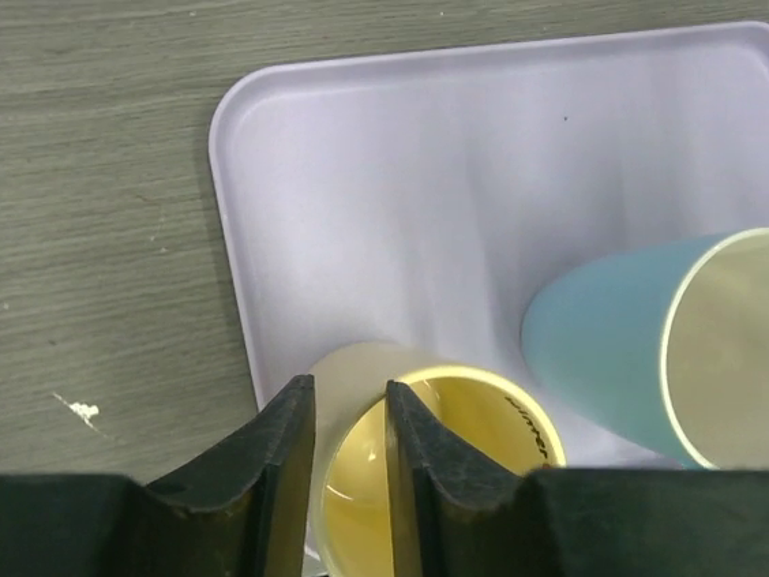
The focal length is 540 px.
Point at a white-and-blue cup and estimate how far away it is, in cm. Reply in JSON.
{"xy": [661, 341], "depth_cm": 15.9}
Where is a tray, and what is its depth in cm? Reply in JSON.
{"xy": [404, 194], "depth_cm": 24.6}
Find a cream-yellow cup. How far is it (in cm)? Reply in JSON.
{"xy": [477, 403], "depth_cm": 19.6}
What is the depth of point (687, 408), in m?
0.22
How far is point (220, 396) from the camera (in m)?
0.24
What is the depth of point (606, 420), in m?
0.20
